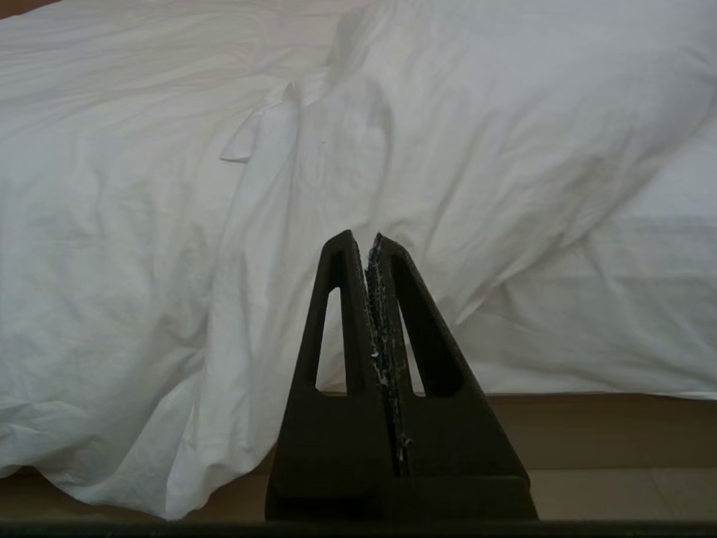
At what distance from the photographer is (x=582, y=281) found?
1.644ft

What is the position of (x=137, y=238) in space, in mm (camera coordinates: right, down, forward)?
(-216, -30, 457)

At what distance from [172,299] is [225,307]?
0.062 m

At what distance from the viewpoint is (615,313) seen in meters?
0.519

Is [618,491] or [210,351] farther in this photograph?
[618,491]

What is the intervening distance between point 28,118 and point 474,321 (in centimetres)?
54.4

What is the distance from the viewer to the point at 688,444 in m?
0.787

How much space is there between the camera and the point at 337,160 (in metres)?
0.422

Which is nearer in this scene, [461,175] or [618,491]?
[461,175]

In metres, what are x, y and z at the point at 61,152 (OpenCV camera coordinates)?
(-0.312, -0.122, 0.485)

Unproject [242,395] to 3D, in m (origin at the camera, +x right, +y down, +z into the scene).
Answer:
(-0.105, 0.114, 0.428)

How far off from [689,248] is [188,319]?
50.2 centimetres

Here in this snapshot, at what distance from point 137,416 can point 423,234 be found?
1.121 feet

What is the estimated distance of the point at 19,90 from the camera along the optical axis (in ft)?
1.992

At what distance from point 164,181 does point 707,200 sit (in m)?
0.543

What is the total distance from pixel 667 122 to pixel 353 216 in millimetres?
306

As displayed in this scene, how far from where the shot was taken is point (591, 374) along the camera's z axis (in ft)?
1.854

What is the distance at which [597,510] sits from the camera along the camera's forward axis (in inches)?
30.66

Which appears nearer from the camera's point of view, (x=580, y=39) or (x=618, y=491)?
(x=580, y=39)

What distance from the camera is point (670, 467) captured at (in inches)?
32.47

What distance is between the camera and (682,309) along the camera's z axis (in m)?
0.522
